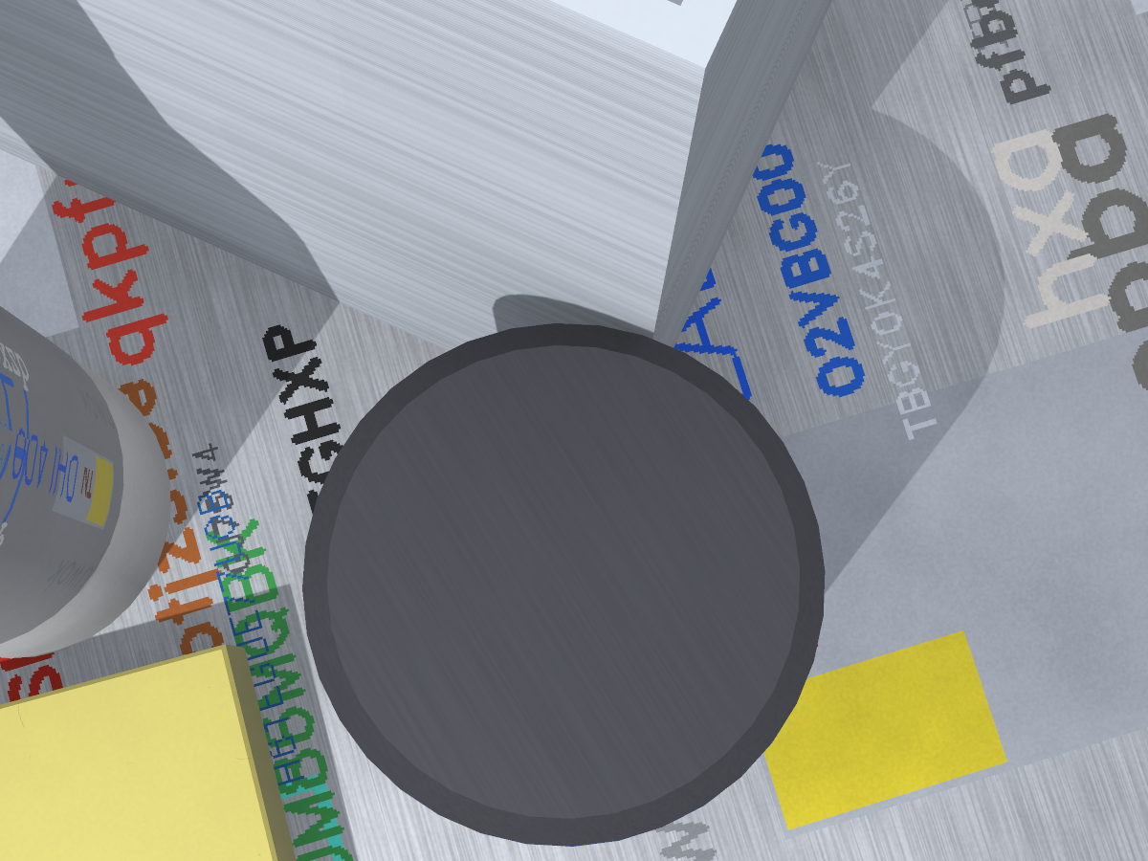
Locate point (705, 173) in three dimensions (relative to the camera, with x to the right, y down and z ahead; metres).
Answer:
(0.016, -0.031, 0.230)

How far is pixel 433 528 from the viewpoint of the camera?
268mm

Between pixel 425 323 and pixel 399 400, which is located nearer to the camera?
pixel 399 400

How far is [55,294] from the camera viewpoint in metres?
0.386

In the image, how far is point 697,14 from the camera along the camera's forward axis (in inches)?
6.47

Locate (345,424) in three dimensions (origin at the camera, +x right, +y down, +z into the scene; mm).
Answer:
(-45, -1, 382)

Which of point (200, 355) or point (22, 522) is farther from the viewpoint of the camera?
point (200, 355)

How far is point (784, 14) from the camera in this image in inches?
9.71

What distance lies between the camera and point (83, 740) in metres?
0.351

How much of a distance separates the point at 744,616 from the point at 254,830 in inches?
4.93

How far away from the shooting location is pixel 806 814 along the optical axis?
37.1cm

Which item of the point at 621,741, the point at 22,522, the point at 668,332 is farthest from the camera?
the point at 668,332

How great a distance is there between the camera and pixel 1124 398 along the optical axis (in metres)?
0.382

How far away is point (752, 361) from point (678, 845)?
9.6cm

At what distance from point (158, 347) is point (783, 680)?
6.73 inches

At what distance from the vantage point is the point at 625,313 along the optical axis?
0.899 feet
